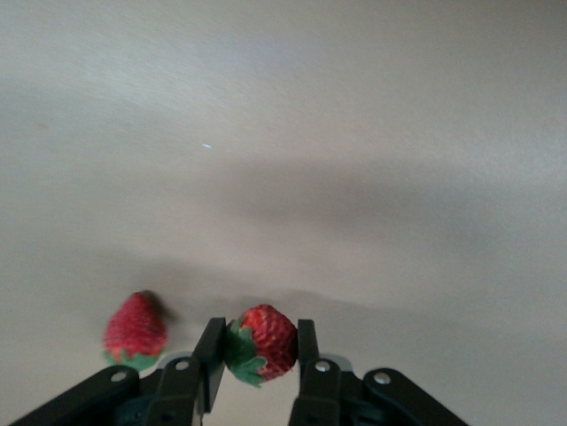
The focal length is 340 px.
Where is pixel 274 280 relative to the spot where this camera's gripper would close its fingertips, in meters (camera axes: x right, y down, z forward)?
(0.004, -0.023, 0.024)

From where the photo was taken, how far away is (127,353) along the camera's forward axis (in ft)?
0.544

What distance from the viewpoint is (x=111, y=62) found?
16.4cm

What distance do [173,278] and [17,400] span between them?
0.422ft

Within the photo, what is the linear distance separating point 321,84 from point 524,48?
0.097 m

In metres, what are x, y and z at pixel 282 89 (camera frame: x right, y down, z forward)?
(-0.002, -0.061, 0.166)

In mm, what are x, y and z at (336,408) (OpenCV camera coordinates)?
(13, 52, 91)

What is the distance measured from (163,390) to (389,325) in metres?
0.130

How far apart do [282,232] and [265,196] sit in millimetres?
21

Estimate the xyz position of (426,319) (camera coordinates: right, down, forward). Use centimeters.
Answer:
(7.9, 5.9, 19.1)

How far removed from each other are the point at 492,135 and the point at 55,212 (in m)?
0.229

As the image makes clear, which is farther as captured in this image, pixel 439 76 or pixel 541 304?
pixel 541 304

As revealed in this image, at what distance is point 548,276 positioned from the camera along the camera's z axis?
0.185 m

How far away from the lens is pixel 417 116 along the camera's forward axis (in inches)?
6.60

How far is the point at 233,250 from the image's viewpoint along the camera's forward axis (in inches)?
7.25

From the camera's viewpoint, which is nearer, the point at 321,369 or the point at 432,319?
the point at 321,369

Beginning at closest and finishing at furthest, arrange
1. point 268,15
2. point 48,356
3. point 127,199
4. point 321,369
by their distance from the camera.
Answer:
point 321,369
point 268,15
point 127,199
point 48,356

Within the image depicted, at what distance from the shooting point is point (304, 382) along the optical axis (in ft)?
0.357

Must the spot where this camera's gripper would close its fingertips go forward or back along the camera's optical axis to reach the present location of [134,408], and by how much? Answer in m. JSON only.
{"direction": "back", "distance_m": 0.060}

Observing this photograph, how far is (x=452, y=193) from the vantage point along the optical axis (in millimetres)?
176

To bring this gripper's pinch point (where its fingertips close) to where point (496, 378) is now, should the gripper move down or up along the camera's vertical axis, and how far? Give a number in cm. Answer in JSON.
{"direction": "down", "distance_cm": 3.6}

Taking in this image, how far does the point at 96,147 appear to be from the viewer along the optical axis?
0.173 m

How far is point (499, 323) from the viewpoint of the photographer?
19.1 cm

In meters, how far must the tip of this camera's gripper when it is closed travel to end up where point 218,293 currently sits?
0.040

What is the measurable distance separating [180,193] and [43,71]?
8.7 cm

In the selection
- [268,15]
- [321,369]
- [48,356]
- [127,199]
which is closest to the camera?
[321,369]
